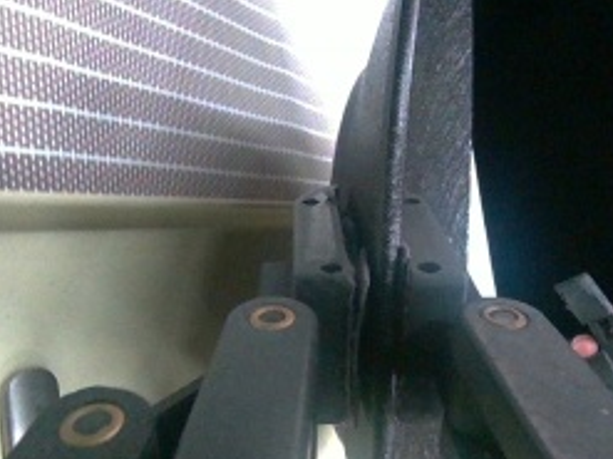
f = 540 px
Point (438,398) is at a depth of 0.084 m.
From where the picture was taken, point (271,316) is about 0.077 m away.
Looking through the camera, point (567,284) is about 0.388 m away.
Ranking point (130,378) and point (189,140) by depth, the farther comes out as point (189,140).
